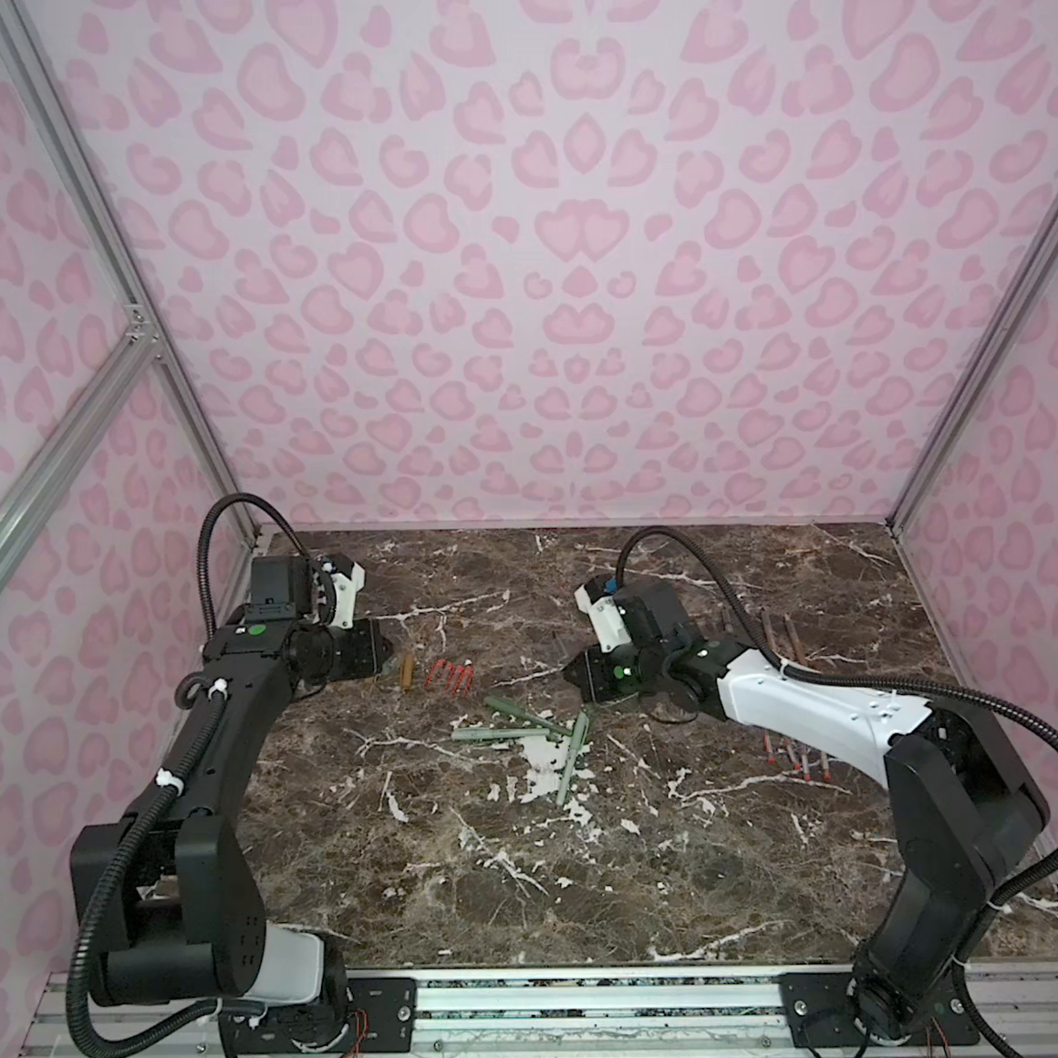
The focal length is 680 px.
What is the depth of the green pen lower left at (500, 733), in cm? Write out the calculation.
Physical span ≈ 13.7 cm
Edge pixels: (451, 733), (548, 733)
Apparent span = 548 − 451 = 97 px
Distance from the camera = focal length × physical span ÷ apparent span = 680 × 13.7 ÷ 97 = 96.0 cm
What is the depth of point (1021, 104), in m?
0.779
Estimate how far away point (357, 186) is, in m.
0.849
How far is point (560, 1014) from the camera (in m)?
0.757
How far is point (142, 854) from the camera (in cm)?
40.6
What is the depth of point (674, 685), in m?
0.674
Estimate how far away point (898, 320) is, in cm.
98.2
